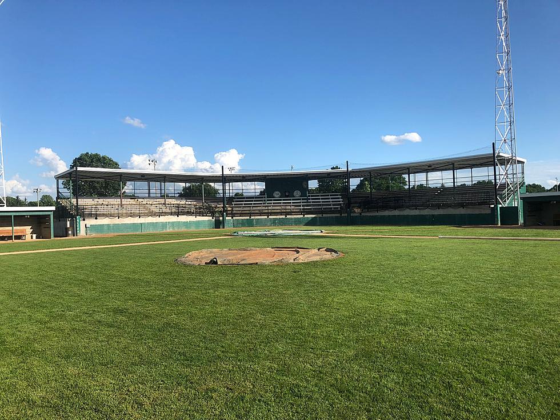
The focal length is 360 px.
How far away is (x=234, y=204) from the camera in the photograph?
184 ft

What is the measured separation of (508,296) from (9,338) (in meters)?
8.20

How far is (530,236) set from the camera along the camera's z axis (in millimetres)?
21188

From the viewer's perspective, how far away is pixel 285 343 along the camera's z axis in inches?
184

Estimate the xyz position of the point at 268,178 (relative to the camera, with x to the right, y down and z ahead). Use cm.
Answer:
(-184, -493, 5703)

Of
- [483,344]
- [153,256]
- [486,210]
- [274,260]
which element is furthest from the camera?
[486,210]

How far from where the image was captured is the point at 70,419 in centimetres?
314

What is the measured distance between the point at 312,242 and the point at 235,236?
830cm

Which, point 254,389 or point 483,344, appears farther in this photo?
point 483,344

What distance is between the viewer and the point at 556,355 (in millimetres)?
4148

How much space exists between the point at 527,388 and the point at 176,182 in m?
54.2

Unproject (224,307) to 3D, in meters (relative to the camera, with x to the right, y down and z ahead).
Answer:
(-0.98, 1.72, 6.45)

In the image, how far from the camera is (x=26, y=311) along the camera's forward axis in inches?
256

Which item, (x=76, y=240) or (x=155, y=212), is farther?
(x=155, y=212)

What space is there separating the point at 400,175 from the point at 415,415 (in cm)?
5421

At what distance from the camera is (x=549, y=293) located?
22.7ft

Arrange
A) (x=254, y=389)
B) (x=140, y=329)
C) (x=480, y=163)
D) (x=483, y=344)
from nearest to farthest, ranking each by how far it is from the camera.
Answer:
(x=254, y=389) < (x=483, y=344) < (x=140, y=329) < (x=480, y=163)

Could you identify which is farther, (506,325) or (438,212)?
(438,212)

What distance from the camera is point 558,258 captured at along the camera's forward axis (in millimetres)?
11422

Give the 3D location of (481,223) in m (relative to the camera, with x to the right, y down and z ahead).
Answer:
(20.18, 1.37, 36.44)

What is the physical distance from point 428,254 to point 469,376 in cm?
1012

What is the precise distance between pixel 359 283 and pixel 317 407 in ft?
17.1

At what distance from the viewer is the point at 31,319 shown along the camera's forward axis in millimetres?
6043
